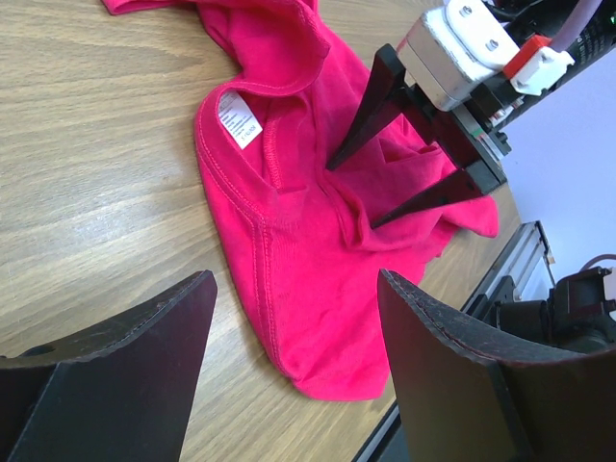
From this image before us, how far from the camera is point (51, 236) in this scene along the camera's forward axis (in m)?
0.180

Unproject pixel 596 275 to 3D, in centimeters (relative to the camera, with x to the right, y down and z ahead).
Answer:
(31.8, 4.4, 41.5)

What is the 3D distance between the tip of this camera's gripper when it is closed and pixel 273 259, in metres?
0.102

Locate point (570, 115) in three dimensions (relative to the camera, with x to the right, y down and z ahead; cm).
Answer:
(43.9, -20.4, 62.9)

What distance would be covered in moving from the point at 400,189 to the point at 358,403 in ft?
0.628

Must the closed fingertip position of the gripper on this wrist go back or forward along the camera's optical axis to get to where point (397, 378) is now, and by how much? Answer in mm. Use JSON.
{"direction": "back", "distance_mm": 32}

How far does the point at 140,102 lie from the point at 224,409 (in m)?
0.191

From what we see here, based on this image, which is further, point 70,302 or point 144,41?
point 144,41

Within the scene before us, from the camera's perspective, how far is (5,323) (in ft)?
0.529

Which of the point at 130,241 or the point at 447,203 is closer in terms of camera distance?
the point at 130,241

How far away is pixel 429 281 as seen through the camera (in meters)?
0.418

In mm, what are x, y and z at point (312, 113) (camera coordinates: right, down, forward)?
(1, -104, 317)

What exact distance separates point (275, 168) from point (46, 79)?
0.143 metres

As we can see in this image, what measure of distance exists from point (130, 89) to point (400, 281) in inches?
7.75

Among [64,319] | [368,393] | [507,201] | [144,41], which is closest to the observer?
[64,319]

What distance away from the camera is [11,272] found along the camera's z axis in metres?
0.166

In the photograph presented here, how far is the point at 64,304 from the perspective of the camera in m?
0.177

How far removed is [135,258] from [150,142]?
71 mm

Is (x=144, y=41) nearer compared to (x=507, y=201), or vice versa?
(x=144, y=41)

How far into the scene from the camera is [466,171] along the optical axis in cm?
22.9

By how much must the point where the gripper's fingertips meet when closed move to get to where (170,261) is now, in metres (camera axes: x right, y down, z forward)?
(-0.075, -0.002, 0.069)

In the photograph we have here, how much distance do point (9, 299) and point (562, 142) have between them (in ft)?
2.542

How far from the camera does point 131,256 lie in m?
0.204

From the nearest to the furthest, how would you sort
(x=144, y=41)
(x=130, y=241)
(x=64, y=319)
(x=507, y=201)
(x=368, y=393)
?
(x=64, y=319) < (x=130, y=241) < (x=144, y=41) < (x=368, y=393) < (x=507, y=201)

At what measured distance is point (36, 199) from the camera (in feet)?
0.585

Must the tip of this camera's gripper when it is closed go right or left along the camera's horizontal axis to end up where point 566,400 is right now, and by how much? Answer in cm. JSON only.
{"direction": "right", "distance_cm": 3.7}

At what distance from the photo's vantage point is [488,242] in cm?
56.3
